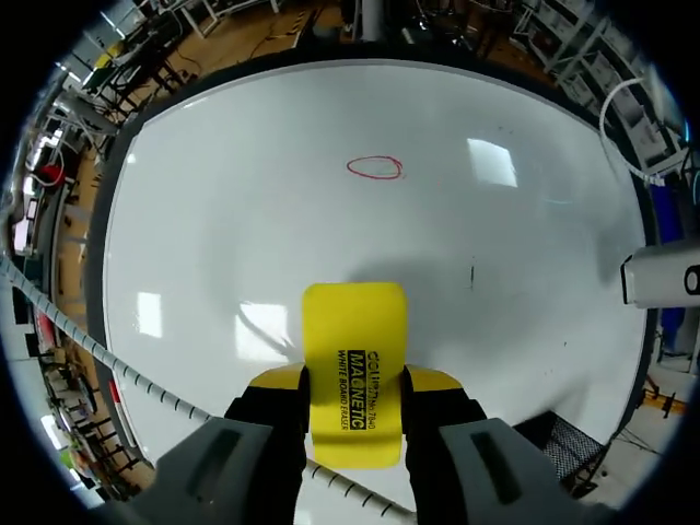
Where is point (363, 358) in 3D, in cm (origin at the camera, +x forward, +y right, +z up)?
(9.5, 0.3, -3.9)

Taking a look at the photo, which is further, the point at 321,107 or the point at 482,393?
the point at 321,107

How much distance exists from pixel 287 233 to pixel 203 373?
15.0 centimetres

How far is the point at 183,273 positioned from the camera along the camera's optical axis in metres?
0.17

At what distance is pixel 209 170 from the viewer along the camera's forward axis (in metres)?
0.18

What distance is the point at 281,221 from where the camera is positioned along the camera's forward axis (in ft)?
0.55

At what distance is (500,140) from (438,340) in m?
0.20

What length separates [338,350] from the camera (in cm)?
9.6

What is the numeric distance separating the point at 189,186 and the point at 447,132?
251 millimetres

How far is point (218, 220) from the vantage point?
0.17 metres

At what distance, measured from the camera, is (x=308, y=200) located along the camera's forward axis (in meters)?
0.17

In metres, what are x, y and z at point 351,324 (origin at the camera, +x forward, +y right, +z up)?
(0.098, -0.002, -0.024)

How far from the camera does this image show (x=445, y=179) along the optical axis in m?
0.17

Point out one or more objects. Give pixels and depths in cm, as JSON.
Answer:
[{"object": "eraser", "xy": [353, 368], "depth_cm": 9.5}]

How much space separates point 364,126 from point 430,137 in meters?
0.06

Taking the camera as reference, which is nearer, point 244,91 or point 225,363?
point 225,363

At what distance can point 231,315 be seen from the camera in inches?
6.44

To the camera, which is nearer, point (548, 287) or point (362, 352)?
point (362, 352)
